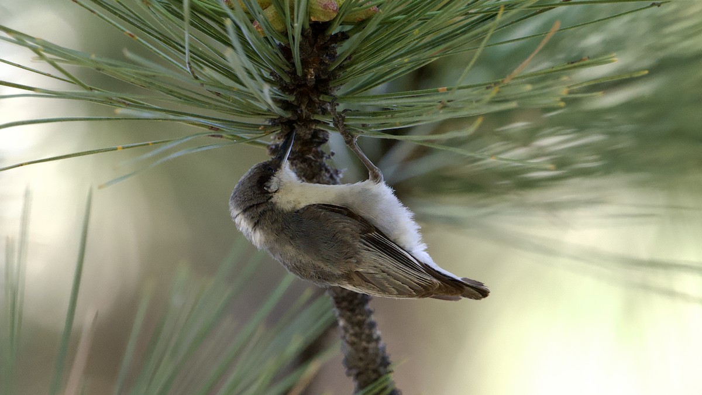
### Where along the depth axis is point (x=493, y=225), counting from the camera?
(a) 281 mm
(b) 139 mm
a

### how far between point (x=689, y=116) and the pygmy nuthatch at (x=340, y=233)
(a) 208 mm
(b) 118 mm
b

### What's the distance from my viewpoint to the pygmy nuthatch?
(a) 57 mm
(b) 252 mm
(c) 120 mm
b

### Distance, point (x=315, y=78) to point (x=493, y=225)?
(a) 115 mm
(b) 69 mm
a

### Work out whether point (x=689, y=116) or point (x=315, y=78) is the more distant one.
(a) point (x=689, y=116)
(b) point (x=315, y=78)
a

